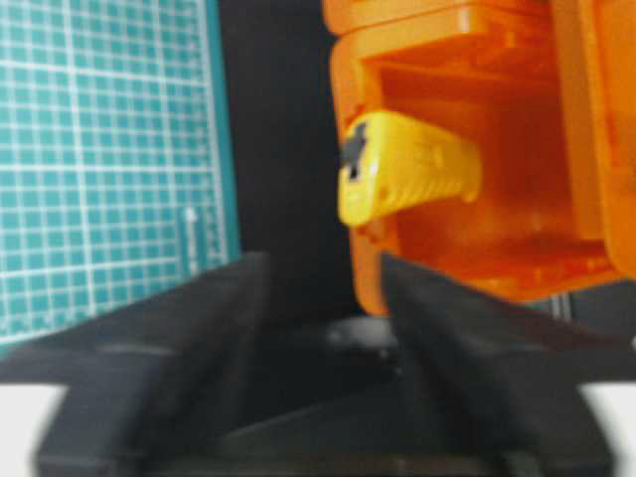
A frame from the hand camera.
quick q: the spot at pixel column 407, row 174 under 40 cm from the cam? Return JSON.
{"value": true}
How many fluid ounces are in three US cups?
There are 24 US fluid ounces in three US cups.
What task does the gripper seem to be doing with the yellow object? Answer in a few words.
Picking from or placing into a bin
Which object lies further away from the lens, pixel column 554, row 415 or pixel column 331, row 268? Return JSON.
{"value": "pixel column 331, row 268"}
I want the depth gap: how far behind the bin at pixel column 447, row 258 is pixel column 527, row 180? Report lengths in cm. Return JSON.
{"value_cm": 4.8}
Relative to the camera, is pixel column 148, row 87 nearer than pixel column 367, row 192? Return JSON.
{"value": false}
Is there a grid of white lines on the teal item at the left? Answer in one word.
Yes
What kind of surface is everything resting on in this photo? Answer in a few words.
A dark, black surface
